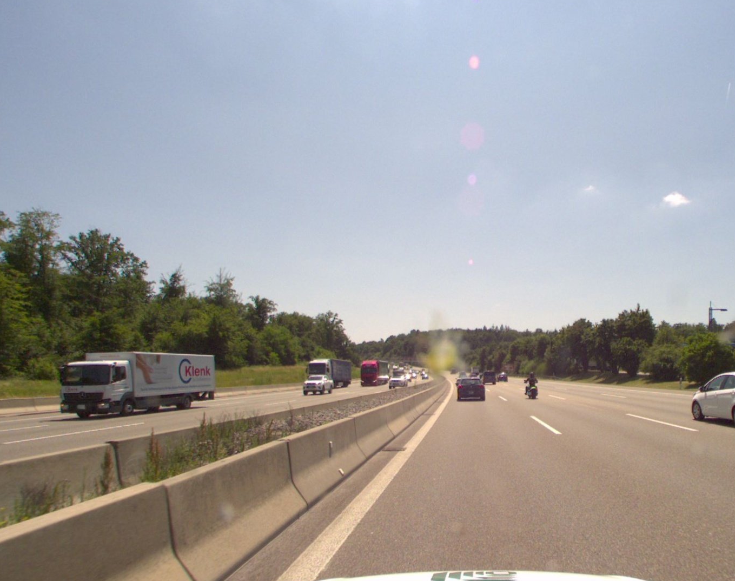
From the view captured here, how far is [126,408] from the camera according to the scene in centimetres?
2614

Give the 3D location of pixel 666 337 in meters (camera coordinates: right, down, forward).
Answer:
(40.77, 5.85, 65.37)

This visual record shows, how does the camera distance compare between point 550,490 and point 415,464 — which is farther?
point 415,464

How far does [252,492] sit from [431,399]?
79.1 ft

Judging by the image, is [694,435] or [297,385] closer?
[694,435]

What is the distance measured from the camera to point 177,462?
23.0 feet

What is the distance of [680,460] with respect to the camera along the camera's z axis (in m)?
7.78

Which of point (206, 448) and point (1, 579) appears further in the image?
point (206, 448)

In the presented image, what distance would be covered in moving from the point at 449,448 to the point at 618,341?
69101 mm

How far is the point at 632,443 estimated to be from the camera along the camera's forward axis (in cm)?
1009

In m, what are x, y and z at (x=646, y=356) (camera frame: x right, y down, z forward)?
(34.93, 7.69, 60.11)

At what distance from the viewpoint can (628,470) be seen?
7239 mm

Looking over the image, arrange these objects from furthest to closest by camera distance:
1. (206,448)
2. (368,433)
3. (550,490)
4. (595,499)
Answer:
(368,433) → (206,448) → (550,490) → (595,499)

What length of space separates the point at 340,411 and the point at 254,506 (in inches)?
367

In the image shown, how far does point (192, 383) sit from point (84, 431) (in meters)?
12.1

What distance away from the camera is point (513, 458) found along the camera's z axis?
8.95 m

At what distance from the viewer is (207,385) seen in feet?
108

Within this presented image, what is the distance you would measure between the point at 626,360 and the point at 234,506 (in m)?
74.8

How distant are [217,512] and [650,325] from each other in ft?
264

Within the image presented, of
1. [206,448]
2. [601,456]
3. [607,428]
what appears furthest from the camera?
[607,428]

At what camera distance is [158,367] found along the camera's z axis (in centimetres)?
2840

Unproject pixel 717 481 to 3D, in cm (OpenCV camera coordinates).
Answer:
(473, 250, 610)

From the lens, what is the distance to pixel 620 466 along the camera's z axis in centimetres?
759
